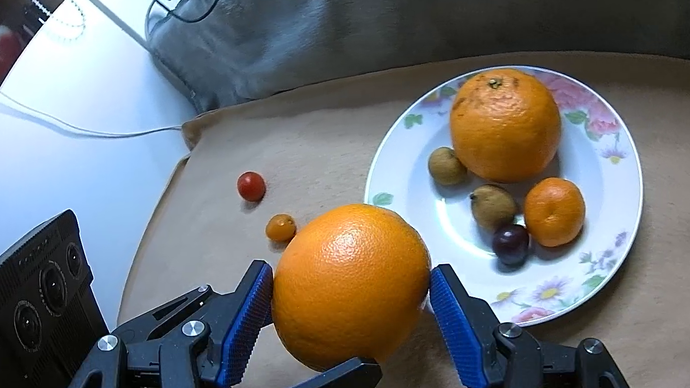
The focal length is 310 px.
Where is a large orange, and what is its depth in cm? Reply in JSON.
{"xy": [352, 276], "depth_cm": 10.2}
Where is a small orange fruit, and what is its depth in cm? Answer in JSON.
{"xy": [552, 204], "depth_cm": 13.2}
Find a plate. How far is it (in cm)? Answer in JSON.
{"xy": [597, 156], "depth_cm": 14.0}
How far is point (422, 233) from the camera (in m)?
0.191
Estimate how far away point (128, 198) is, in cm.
42.5
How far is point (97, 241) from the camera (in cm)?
38.0
